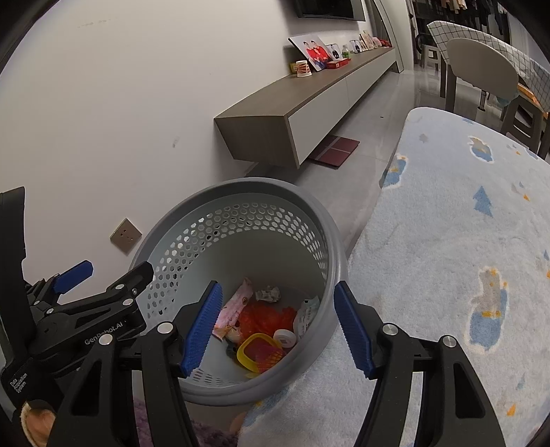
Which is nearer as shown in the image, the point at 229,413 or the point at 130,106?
the point at 229,413

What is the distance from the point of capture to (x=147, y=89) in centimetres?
48.6

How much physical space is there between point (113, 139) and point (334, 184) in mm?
840

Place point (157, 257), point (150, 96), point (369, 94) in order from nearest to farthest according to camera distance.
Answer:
point (157, 257), point (150, 96), point (369, 94)

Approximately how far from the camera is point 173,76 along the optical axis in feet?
1.742

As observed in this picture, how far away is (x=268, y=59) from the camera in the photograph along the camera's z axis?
80.9 cm

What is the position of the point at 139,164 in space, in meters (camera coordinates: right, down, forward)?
(-0.421, -0.191, 0.560)

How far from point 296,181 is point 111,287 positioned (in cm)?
89.5

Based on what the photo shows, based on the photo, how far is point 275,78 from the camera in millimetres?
888

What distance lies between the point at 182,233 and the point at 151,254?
60mm

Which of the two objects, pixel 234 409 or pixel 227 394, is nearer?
pixel 227 394

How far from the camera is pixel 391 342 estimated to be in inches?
2.41

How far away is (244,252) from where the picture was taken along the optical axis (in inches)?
14.30

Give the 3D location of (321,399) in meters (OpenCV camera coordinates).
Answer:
(0.035, 0.131, 0.119)

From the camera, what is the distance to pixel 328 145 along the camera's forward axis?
1.066 metres

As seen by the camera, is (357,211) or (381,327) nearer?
(381,327)

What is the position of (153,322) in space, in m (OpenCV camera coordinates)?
(-0.159, 0.126, 0.226)

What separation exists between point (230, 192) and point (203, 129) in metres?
0.554

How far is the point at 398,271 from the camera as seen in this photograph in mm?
168

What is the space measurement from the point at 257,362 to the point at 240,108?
2.589 feet

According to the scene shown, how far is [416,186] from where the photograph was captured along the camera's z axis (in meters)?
0.222

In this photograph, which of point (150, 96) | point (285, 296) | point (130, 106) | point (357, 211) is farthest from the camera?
point (357, 211)

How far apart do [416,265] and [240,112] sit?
72.2 centimetres
